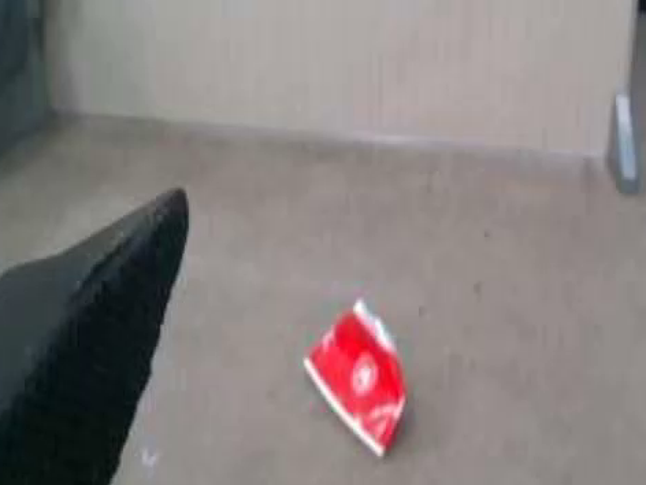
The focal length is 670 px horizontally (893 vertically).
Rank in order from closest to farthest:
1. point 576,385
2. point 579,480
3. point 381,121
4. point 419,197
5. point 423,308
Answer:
point 579,480 → point 576,385 → point 423,308 → point 419,197 → point 381,121

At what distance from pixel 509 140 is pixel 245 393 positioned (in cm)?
77.6

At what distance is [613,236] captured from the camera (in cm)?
106.8

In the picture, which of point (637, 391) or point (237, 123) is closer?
point (637, 391)

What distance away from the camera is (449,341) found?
879mm

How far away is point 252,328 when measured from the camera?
36.52 inches

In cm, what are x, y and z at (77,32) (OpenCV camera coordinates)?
(-52.7, -34.7, 153.0)

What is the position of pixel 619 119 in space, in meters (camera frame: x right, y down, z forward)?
(0.579, -0.180, 1.233)

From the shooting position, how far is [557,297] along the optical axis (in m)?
0.94

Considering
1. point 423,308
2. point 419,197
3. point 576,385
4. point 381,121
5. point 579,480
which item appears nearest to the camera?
point 579,480

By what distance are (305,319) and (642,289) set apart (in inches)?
19.57

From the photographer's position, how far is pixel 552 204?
1.16 metres

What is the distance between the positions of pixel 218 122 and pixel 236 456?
87.0cm

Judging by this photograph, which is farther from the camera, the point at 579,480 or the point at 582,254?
the point at 582,254

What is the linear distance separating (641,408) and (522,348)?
16.1 cm

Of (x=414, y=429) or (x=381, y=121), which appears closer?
(x=414, y=429)

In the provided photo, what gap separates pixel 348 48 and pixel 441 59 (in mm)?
193

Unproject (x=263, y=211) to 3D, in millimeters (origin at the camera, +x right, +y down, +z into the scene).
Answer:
(-99, -42, 1191)

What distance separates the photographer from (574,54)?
125.3cm

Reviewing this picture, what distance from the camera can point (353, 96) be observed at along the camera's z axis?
4.633 ft

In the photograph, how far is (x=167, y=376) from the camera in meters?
0.86

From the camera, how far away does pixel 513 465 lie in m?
0.71

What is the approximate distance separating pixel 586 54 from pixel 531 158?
188 millimetres
